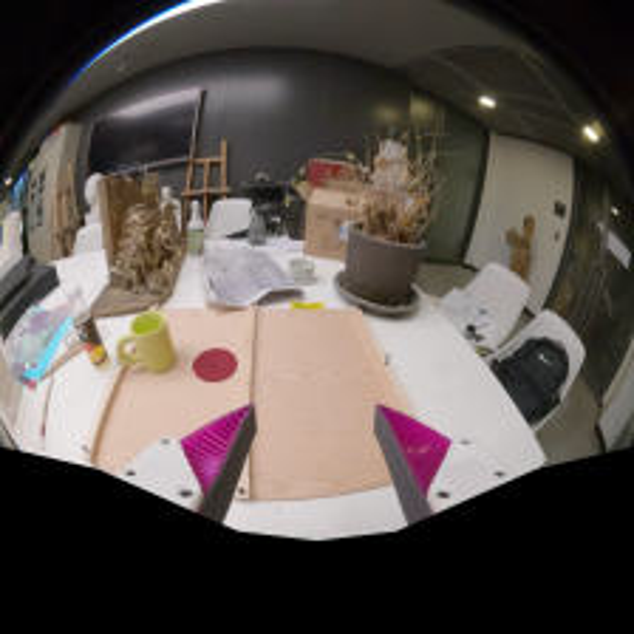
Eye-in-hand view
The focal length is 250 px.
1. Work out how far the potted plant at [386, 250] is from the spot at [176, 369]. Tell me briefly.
Roughly 54.5 centimeters.
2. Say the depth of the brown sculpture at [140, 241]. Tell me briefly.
About 52.3 centimeters from the camera.
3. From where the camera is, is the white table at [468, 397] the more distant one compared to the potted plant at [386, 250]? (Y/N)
N
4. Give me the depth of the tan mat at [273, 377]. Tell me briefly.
About 44.4 centimeters.
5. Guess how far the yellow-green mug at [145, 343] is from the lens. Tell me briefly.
About 35.4 centimeters from the camera.
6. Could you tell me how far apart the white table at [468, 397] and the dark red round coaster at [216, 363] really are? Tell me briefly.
Close to 52.6 centimeters.
